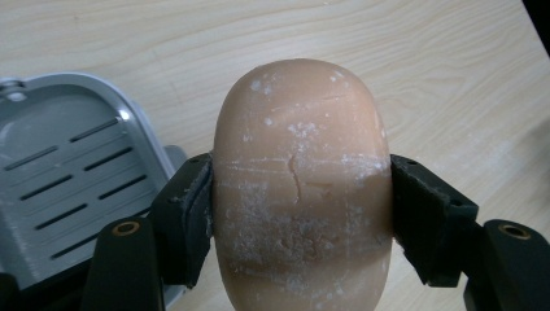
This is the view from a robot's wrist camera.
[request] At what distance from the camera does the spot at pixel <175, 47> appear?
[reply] around 20.8 centimeters
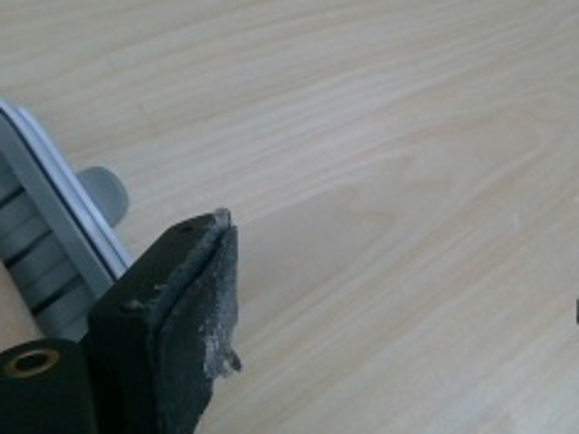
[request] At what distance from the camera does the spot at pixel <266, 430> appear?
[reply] around 20.5 centimeters
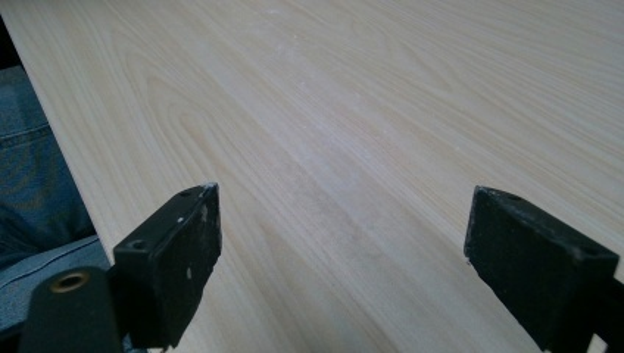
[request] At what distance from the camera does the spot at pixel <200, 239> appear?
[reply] around 8.5 centimeters
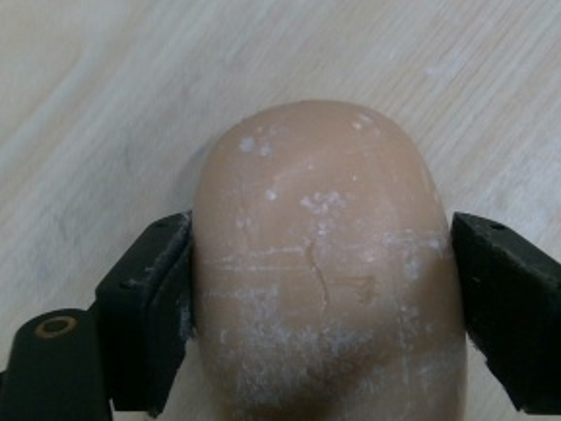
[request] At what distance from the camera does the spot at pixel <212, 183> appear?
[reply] around 8.5 centimeters
